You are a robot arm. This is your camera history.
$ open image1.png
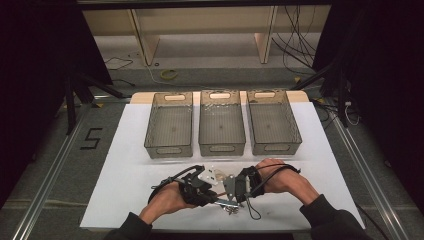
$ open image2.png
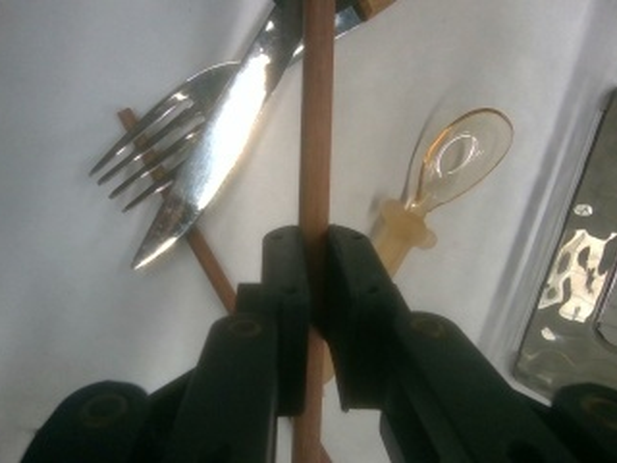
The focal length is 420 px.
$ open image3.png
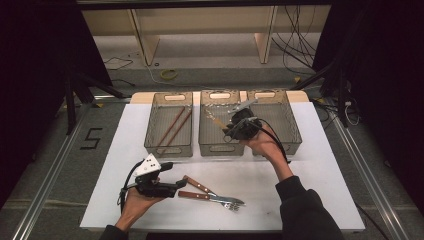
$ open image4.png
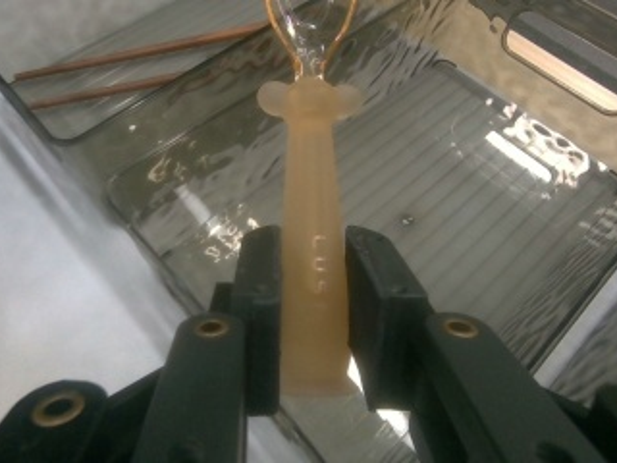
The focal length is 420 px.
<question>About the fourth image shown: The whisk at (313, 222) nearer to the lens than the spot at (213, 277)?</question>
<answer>Yes</answer>
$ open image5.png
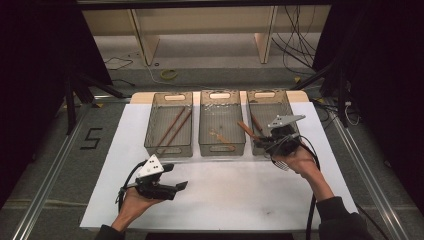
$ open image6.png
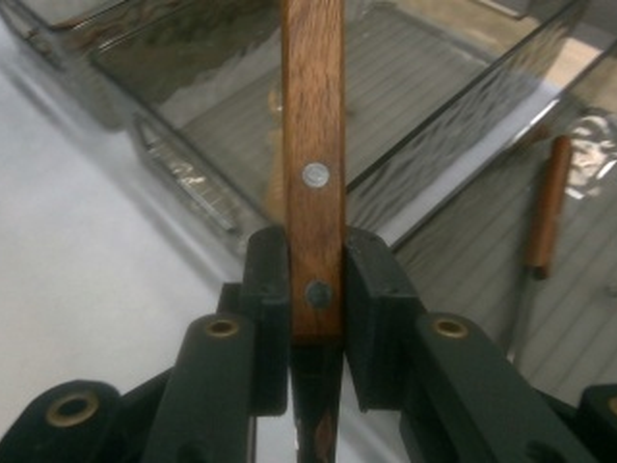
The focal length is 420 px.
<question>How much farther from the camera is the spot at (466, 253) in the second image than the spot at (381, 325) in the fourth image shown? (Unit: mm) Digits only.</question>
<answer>125</answer>
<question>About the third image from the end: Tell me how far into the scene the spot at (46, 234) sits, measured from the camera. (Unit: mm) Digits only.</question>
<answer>228</answer>
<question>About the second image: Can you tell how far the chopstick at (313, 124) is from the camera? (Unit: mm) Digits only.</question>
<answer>86</answer>
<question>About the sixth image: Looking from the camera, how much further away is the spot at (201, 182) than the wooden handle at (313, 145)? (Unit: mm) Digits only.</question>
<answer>125</answer>
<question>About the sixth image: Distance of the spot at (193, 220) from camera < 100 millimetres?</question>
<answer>No</answer>
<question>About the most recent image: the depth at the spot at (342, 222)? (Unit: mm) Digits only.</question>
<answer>89</answer>
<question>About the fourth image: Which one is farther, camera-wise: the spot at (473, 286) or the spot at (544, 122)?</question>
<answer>spot at (544, 122)</answer>
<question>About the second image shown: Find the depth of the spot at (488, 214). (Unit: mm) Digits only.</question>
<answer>195</answer>
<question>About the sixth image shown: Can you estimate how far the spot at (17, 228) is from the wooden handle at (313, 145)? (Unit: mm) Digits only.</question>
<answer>234</answer>
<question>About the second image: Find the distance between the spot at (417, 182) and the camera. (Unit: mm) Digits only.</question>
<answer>177</answer>
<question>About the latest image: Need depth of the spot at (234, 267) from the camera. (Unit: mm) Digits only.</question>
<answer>231</answer>
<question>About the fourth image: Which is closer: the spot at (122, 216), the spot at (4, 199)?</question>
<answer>spot at (122, 216)</answer>
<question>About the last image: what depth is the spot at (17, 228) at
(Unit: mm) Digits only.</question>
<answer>239</answer>
